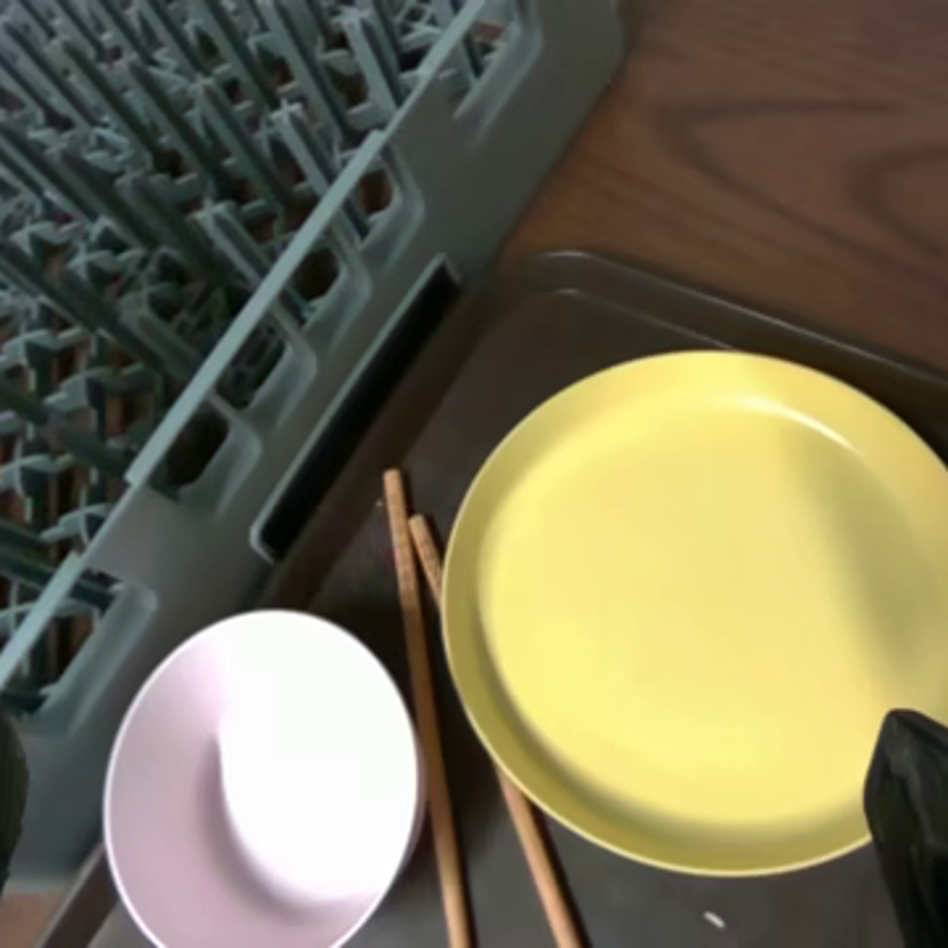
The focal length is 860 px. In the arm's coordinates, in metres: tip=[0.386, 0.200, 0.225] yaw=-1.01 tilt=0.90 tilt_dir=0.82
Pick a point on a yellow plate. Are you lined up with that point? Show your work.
Yellow plate: at (720, 591)
Spot straight below the gripper: (638, 837)
Gap right in the picture ≈ 0.035 m
Gap up in the picture ≈ 0.084 m
Picture right, in the arm's axes = (cos(yaw), sin(yaw)) = (cos(-1.01), sin(-1.01)) = (0.532, -0.847)
Picture up, in the arm's axes = (-sin(yaw), cos(yaw)) = (0.847, 0.532)
Move = gap right · picture right + gap up · picture up = 0.035 · (0.532, -0.847) + 0.084 · (0.847, 0.532) = (0.090, 0.015) m
New position = tip + move = (0.386, 0.200) + (0.090, 0.015) = (0.476, 0.215) m
Distance to move = √(0.090² + 0.015²) = 0.091 m
Lined up (within 0.02 m)? 0.091 ≥ 0.02, so no
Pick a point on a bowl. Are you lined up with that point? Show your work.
Bowl: at (264, 799)
Spot straight below the gripper: (638, 837)
Gap right in the picture ≈ -0.145 m
Gap up in the picture ≈ 0.014 m
Picture right, in the arm's axes = (cos(yaw), sin(yaw)) = (cos(-1.01), sin(-1.01)) = (0.532, -0.847)
Picture up, in the arm's axes = (-sin(yaw), cos(yaw)) = (0.847, 0.532)
Move = gap right · picture right + gap up · picture up = -0.145 · (0.532, -0.847) + 0.014 · (0.847, 0.532) = (-0.065, 0.130) m
New position = tip + move = (0.386, 0.200) + (-0.065, 0.130) = (0.321, 0.330) m
Distance to move = √((-0.065)² + 0.130²) = 0.145 m
Lined up (within 0.02 m)? 0.145 ≥ 0.02, so no
